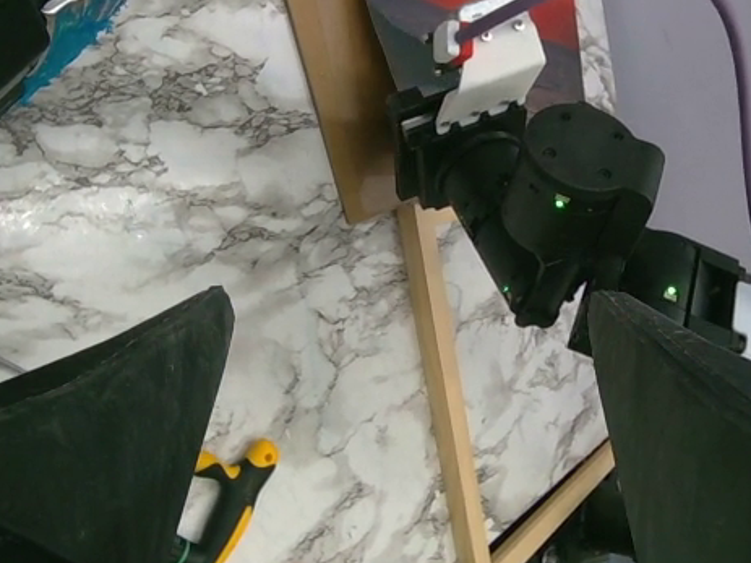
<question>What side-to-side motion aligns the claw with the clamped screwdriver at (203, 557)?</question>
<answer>left 12.4cm</answer>
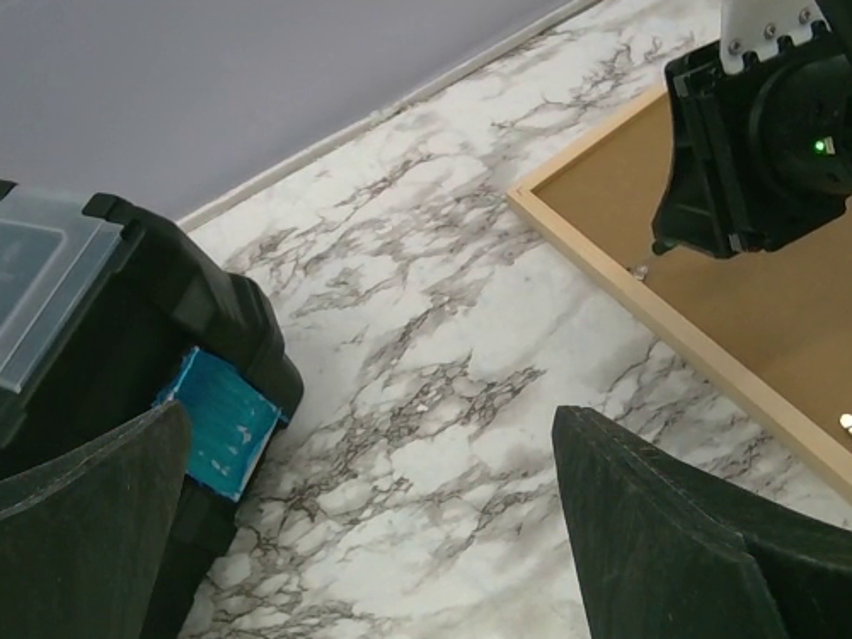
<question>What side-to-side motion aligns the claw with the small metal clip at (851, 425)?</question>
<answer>right 26.8cm</answer>
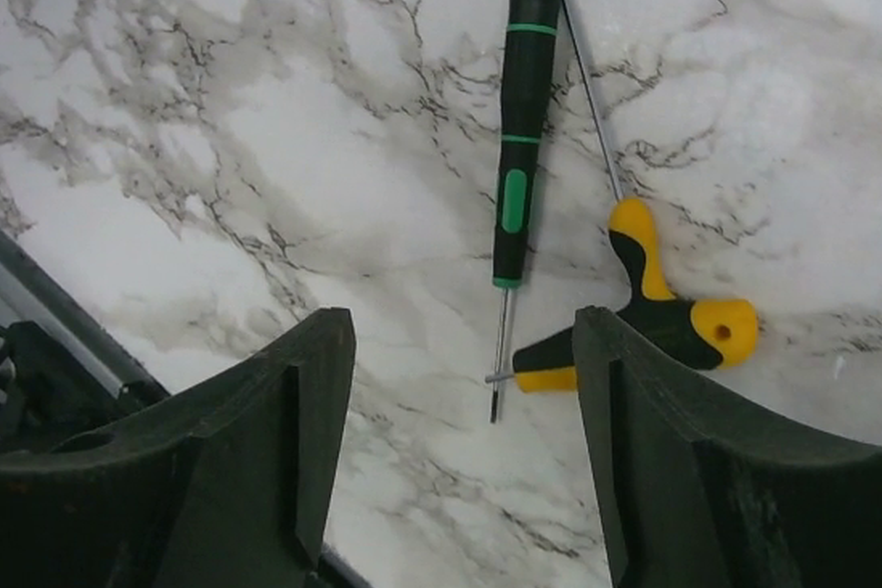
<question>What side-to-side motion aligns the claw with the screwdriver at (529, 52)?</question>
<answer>right 1.9cm</answer>
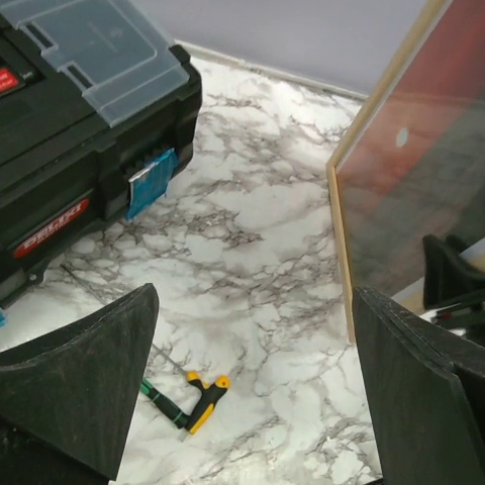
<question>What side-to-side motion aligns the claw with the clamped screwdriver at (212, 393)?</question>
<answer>left 7.2cm</answer>
